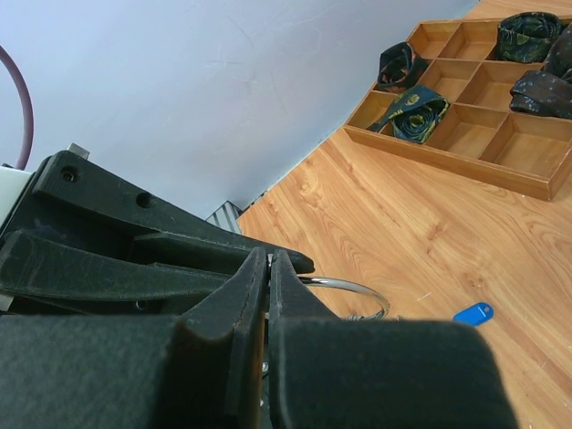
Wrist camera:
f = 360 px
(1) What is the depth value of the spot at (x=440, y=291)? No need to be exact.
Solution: Estimated at 470 millimetres.
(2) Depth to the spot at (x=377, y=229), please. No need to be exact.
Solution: The spot at (x=377, y=229) sits about 570 millimetres away.
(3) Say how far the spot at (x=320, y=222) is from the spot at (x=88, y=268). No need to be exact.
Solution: I'd say 525 millimetres.
